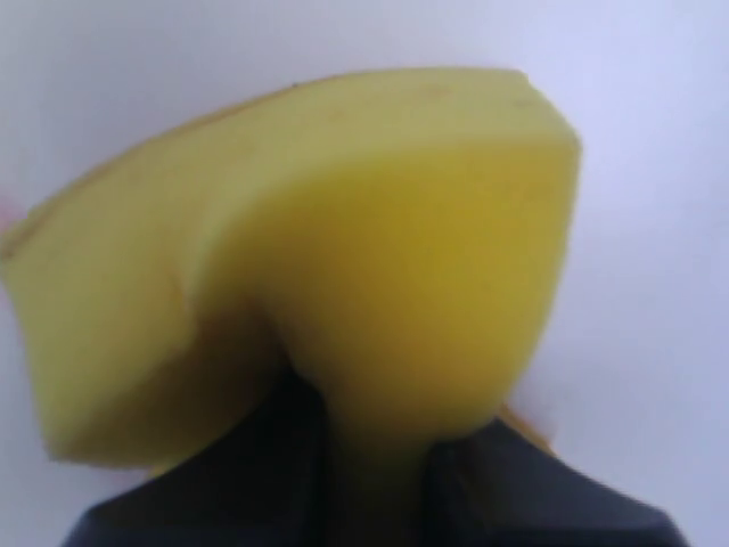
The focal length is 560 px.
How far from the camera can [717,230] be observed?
12.4 centimetres

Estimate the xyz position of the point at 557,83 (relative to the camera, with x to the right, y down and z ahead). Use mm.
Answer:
(40, -35, 117)

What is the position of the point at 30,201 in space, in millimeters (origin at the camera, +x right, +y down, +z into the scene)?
(-79, -12, 135)

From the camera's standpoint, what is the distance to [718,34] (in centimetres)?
11.2

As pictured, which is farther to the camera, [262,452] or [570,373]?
[570,373]

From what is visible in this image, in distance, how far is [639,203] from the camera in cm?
12.4

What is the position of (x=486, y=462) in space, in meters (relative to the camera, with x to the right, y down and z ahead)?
(0.017, 0.028, 0.076)

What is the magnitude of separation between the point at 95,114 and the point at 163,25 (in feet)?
0.084

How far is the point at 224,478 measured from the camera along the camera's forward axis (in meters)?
0.068

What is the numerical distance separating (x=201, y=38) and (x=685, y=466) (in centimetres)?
15.6

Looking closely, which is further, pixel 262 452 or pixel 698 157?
pixel 698 157

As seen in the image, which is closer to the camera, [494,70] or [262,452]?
[262,452]

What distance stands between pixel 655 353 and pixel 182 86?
0.126 m

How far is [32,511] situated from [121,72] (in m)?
0.132

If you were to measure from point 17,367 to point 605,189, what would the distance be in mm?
154

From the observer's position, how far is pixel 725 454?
14.3cm

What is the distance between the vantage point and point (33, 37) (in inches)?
4.82

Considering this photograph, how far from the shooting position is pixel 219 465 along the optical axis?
0.072m

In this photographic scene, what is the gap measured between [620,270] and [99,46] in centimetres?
12.6

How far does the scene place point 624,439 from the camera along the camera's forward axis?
144 mm

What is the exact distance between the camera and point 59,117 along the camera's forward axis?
0.419 ft
